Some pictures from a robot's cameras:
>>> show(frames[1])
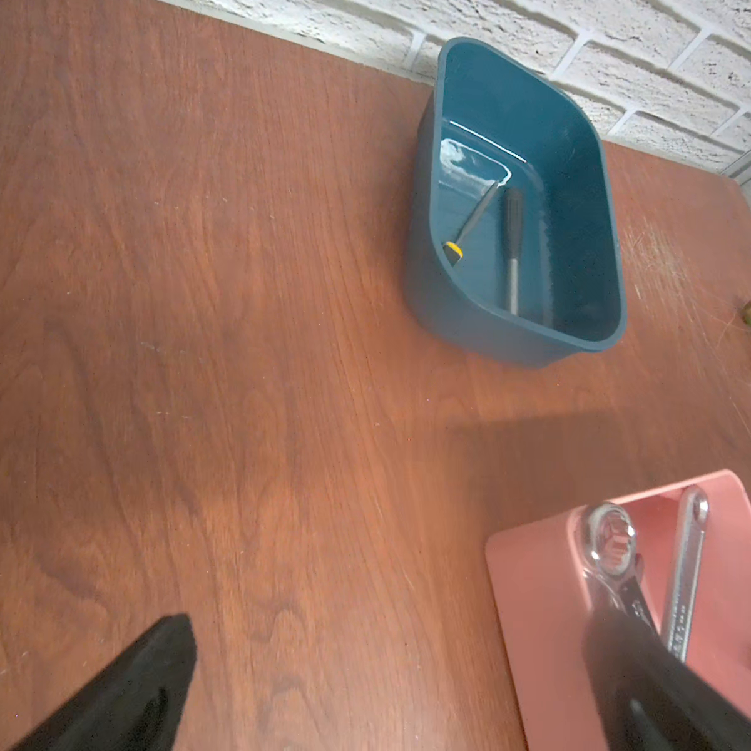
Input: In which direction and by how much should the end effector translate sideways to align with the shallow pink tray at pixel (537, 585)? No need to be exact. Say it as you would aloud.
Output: right eight centimetres
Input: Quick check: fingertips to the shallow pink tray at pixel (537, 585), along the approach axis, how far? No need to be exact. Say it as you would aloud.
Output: ten centimetres
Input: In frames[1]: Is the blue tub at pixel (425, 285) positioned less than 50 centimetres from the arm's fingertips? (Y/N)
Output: Y
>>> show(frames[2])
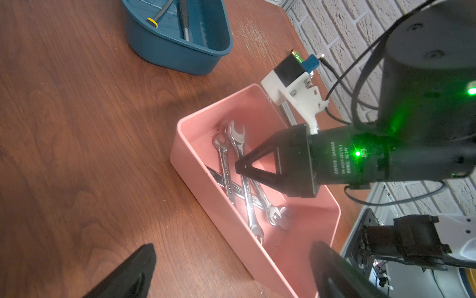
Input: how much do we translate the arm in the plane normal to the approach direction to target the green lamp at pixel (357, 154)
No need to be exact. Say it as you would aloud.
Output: right twelve centimetres; up one centimetre
